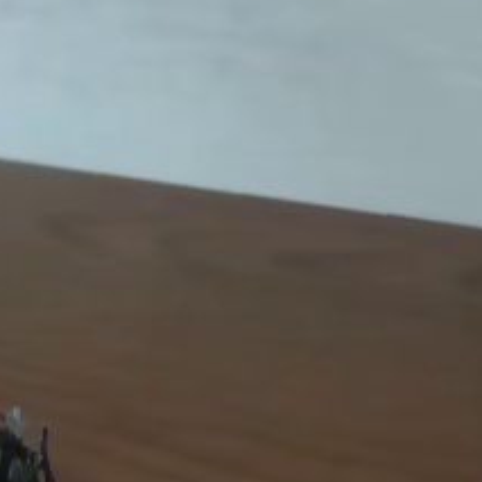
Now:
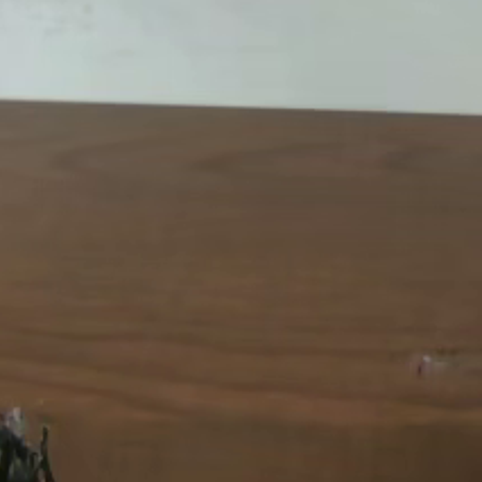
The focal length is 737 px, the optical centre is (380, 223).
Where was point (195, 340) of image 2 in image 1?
[273, 440]
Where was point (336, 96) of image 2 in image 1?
[420, 206]
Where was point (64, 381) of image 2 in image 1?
[149, 465]
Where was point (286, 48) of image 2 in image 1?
[378, 157]
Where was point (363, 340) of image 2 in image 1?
[432, 460]
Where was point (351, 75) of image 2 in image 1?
[437, 189]
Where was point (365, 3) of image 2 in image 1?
[458, 124]
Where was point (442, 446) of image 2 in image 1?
out of view
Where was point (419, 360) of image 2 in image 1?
out of view
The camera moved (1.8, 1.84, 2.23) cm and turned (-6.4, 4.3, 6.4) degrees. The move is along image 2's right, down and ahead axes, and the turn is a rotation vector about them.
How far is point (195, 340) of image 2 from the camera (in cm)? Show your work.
Match in image 1: (273, 440)
Lens distortion: small
Corrected for the turn = (273, 440) rotated by (6.4, -4.3, -6.4) degrees = (240, 369)
Parallax in x = 240 − 195 = 45 px
Pixels from centre = 240 − 380 = -140 px
Depth = (focal length × move right − pixels from centre × move ahead) ÷ parallax = (737 × 1.8 − (-140) × 2.23) ÷ 45 = (1326.6 − (-312.2)) ÷ 45 = 1638.8 ÷ 45 = 36.4 cm
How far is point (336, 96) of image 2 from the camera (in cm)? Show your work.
Match in image 1: (420, 206)
Lens distortion: small
Corrected for the turn = (420, 206) rotated by (6.4, -4.3, -6.4) degrees = (358, 122)
Parallax in y = 122 − 96 = 26 px
Pixels from centre = 122 − 223 = -101 px
Depth = (focal length × move down − pixels from centre × move ahead) ÷ parallax = (737 × 1.84 − (-101) × 2.23) ÷ 26 = (1356.08 − (-225.23)) ÷ 26 = 1581.31 ÷ 26 = 60.8 cm
